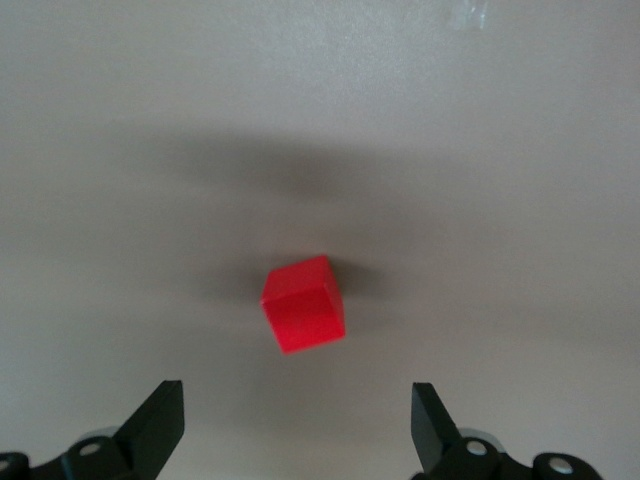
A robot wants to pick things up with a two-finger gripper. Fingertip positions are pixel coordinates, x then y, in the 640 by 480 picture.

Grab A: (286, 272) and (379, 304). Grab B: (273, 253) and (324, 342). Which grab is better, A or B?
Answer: B

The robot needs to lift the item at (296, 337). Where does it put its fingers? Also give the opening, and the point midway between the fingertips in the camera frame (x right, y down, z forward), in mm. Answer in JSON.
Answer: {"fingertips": [[257, 275], [351, 318]], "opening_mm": 83, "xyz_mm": [-14, 42, 303]}

